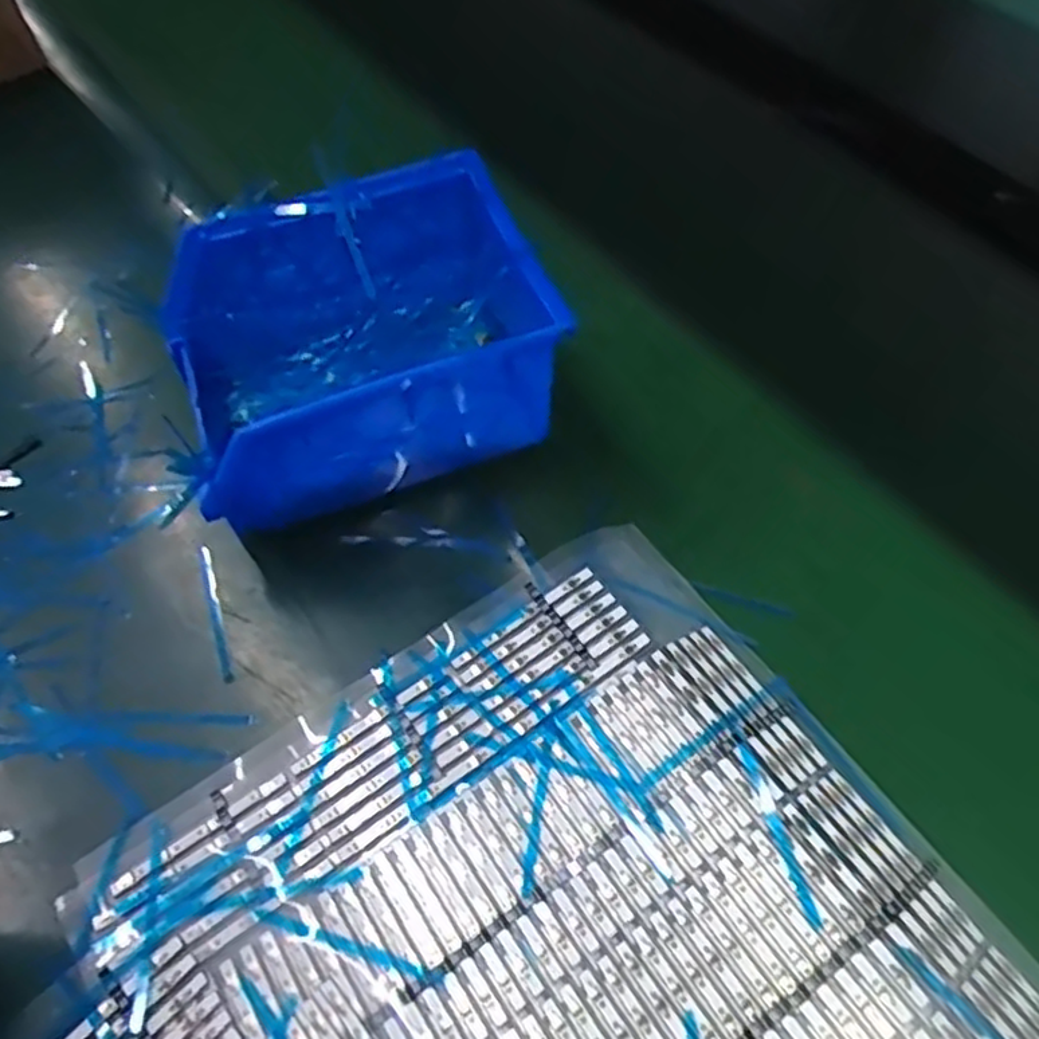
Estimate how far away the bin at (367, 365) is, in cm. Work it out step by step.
Edges: (189, 396), (565, 301)
True span ≈ 15.3 cm
Apparent span = √((565 − 189)² + (396 − 301)²) = 388 px
Focal length ≈ 840 px
Depth = focal length × true span ÷ apparent span = 840 × 15.3 ÷ 388 = 33.1 cm
